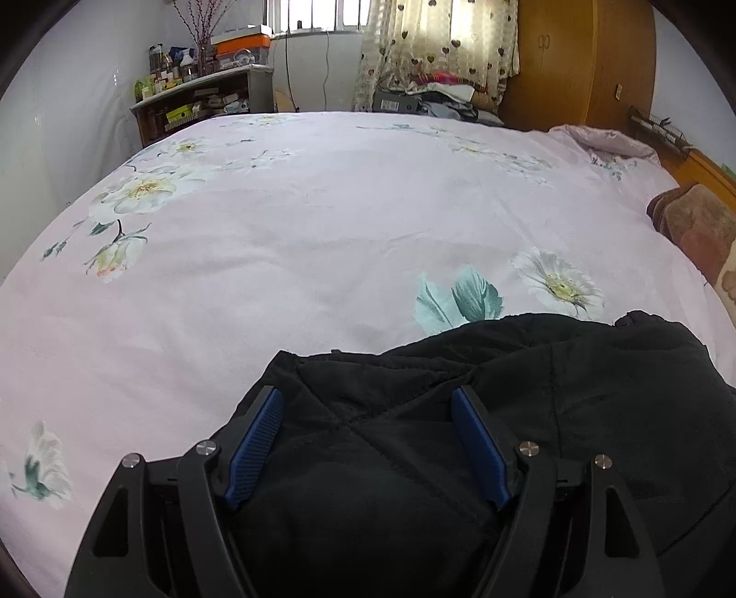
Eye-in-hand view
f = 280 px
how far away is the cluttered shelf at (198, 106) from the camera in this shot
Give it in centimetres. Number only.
99.5
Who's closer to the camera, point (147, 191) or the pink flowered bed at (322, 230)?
pink flowered bed at (322, 230)
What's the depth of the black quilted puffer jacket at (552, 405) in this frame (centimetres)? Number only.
12.6
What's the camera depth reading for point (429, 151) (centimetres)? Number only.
44.4
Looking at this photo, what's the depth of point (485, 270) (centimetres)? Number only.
23.3
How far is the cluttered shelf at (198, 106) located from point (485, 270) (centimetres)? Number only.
163.6
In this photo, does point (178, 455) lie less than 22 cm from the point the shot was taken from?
Yes.
